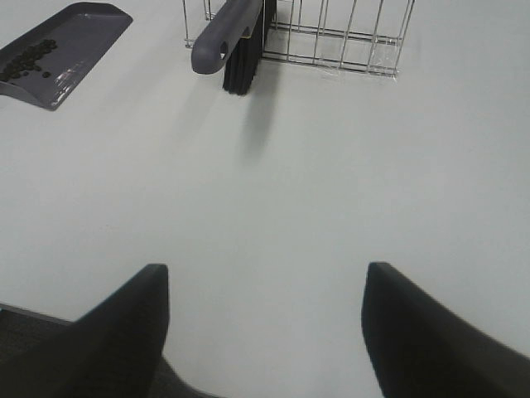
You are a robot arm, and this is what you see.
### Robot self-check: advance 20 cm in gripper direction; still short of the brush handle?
Yes

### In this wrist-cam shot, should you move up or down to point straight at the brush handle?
Up

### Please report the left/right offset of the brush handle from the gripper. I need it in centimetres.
Left by 2.4 cm

